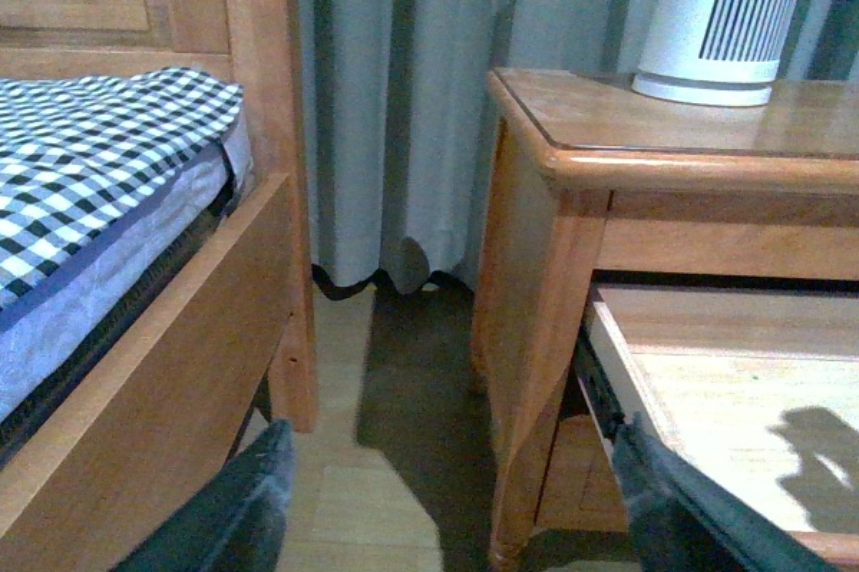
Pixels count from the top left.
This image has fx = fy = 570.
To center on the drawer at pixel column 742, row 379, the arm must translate right.
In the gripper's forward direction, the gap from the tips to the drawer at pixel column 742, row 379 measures 224 mm.
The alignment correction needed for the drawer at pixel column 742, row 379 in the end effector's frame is 214 mm to the right and 147 mm down.
